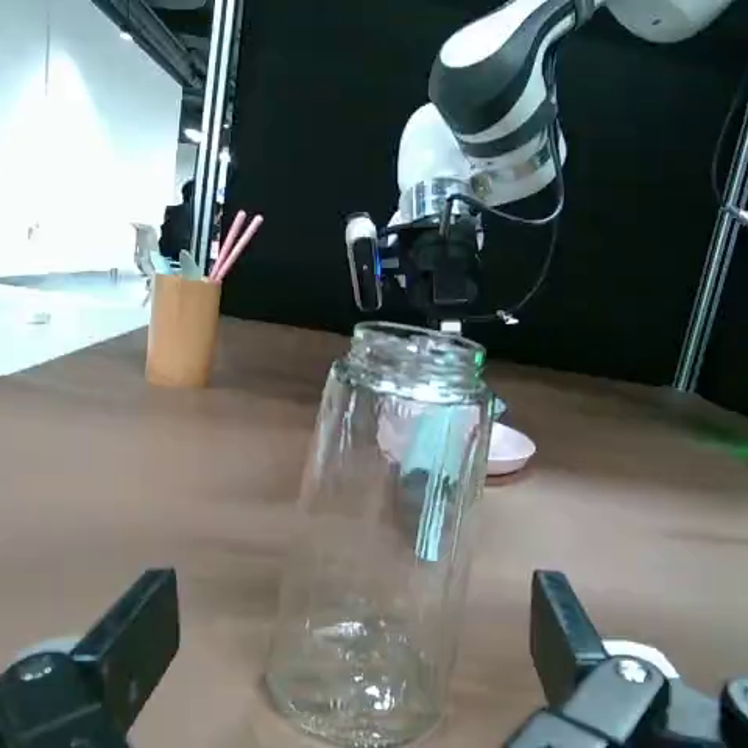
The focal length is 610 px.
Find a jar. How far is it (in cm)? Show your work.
Pixel: (388, 608)
Edge pixels: (297, 518), (471, 551)
Size in the image = sqrt((471 - 297)^2 + (551 - 518)^2) = 177 px
Actual size ≈ 7.8 cm
Distance = focal length * actual size / size in the image = 610 * 7.8 / 177 = 26.9 cm
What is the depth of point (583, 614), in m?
0.117
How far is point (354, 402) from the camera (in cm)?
24.7
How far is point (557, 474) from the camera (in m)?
0.644
